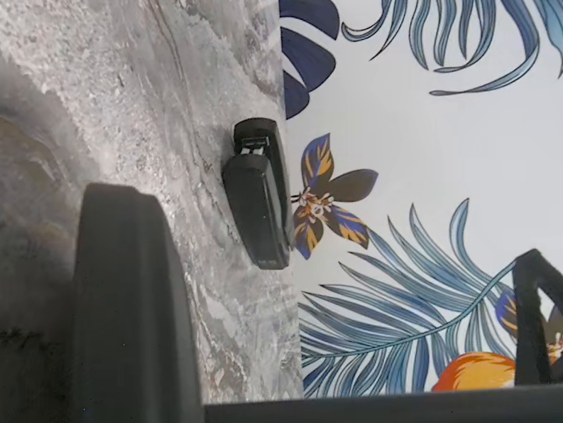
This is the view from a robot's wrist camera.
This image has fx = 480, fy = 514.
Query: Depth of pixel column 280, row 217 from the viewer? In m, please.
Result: About 0.340 meters.
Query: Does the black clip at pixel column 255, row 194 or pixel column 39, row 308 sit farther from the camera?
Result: The black clip at pixel column 255, row 194.
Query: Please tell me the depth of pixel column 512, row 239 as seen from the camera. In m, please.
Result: About 0.578 meters.
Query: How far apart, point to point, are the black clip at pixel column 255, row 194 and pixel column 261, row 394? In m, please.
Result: About 0.154 meters.
